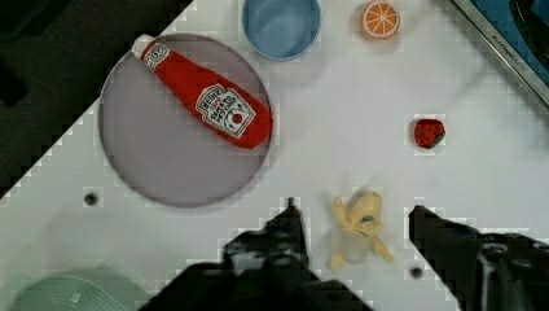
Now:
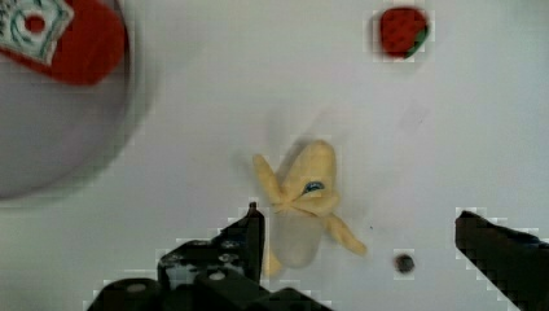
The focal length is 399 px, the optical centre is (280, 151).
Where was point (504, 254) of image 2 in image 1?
on the gripper
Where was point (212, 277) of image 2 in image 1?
on the gripper
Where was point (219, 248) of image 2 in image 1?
on the gripper
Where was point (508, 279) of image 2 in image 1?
on the gripper
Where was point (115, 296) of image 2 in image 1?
on the gripper
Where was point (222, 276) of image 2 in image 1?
on the gripper
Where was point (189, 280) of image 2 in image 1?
on the gripper
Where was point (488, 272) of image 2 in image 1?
on the gripper
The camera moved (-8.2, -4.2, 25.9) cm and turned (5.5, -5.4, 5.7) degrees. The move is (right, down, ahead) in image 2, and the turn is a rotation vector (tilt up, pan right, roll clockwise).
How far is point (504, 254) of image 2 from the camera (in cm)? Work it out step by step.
Match in image 1: it moves with the camera, so can't triangulate
Estimated depth ≈ 13.6 cm
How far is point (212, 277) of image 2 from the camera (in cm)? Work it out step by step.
Match in image 1: it moves with the camera, so can't triangulate
Estimated depth ≈ 9.9 cm
